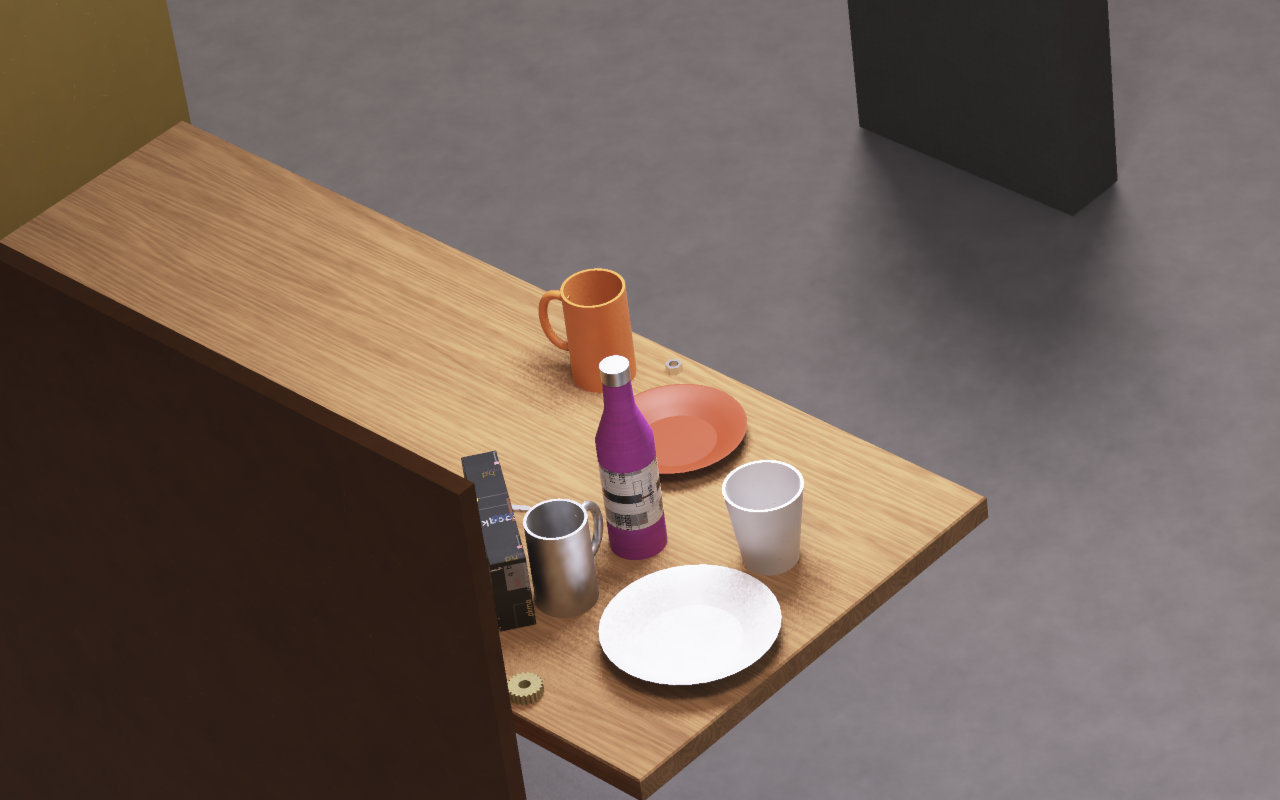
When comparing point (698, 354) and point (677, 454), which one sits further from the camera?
point (698, 354)

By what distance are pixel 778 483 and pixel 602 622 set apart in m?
0.24

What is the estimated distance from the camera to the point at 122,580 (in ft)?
15.50

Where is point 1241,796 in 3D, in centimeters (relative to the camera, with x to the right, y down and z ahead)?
(74.0, 48.8, 579.7)

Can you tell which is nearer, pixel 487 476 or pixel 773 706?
pixel 487 476

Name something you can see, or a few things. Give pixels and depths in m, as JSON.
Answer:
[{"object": "bottle", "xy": [628, 468], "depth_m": 4.771}, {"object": "plate", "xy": [691, 425], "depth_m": 5.005}]

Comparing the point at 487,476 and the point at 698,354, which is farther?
the point at 698,354

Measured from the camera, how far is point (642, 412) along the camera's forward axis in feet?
16.47

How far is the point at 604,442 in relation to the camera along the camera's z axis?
476.4 cm

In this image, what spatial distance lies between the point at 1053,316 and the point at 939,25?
1.557ft

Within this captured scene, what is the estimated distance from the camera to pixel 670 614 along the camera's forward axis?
4.76 metres

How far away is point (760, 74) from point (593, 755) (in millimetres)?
2694

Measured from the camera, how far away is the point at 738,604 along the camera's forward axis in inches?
187.30

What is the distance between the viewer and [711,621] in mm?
4749

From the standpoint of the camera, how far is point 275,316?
5.25 metres

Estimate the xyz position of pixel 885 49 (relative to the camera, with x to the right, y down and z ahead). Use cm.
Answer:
(35.9, -51.2, 688.1)

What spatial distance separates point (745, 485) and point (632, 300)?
1.96 metres

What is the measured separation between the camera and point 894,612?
6.14m
